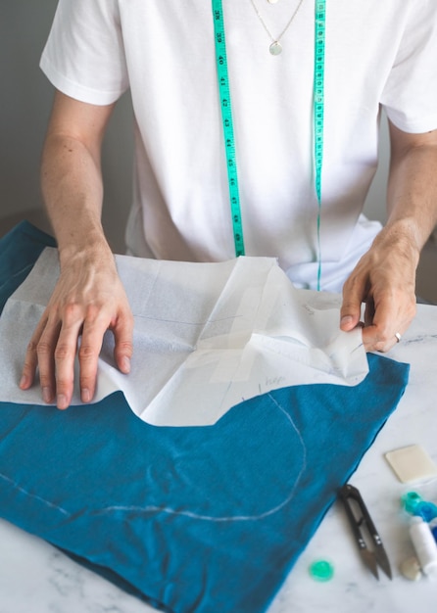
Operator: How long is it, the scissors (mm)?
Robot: Roughly 103 mm at its longest.
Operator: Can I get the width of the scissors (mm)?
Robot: Something like 22 mm.
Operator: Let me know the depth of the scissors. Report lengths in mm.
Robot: Roughly 1025 mm.
